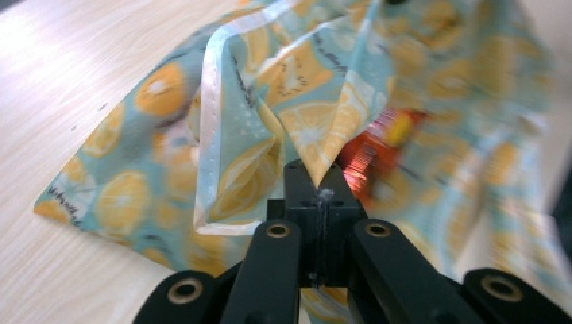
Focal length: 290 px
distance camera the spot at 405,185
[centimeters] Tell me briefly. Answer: Looking through the camera, the spot at 405,185 is about 26.6 cm away.
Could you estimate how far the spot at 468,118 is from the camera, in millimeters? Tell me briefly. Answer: The spot at 468,118 sits 295 mm from the camera.
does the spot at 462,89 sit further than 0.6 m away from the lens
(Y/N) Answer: N
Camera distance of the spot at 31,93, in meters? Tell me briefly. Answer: From the lens, the spot at 31,93 is about 0.302 m away.
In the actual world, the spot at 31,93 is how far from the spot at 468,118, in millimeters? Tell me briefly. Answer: The real-world distance between the spot at 31,93 and the spot at 468,118 is approximately 450 mm.
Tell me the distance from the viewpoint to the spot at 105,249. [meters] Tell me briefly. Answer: The spot at 105,249 is at a depth of 0.236 m.
